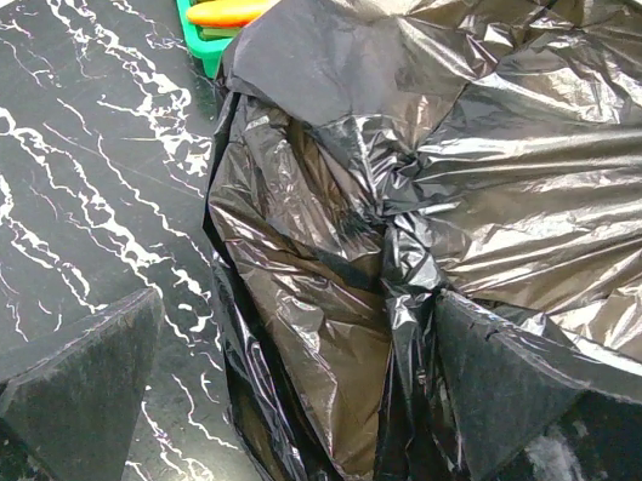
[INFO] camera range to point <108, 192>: 43.6 cm.
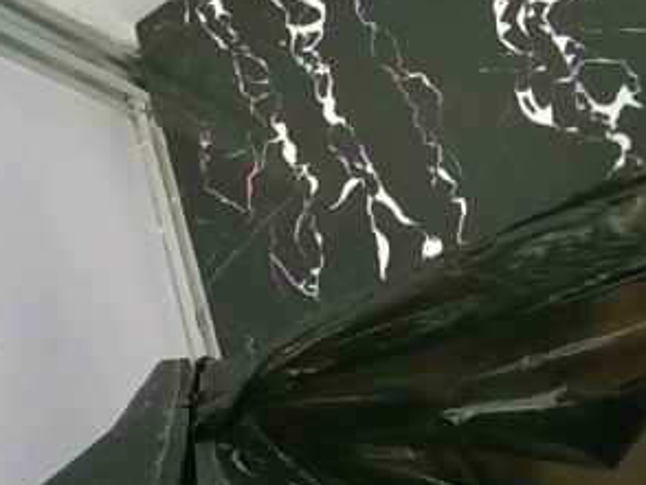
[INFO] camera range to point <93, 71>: 57.6 cm.
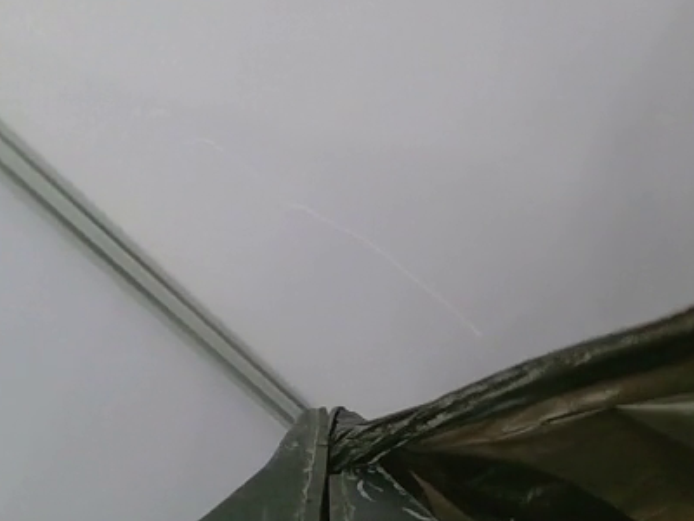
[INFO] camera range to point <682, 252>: 69.8 cm.
